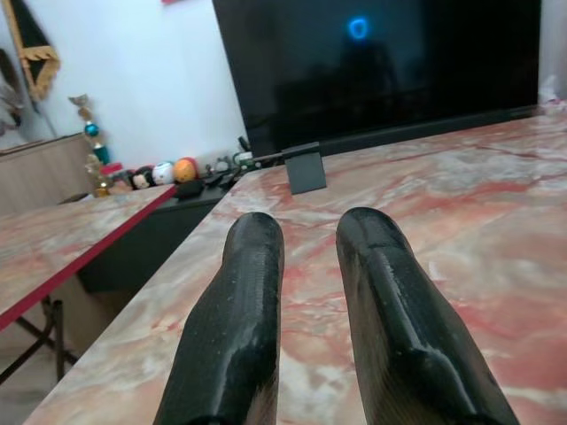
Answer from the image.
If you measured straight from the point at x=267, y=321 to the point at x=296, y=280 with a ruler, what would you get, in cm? 31.7 centimeters.
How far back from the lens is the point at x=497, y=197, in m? 0.436 meters.
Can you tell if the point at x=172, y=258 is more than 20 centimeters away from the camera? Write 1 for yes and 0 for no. 1
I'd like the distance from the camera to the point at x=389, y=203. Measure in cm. 50.1 centimeters.
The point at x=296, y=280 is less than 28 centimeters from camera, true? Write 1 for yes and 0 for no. 0
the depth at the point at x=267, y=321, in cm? 6.2 centimeters.
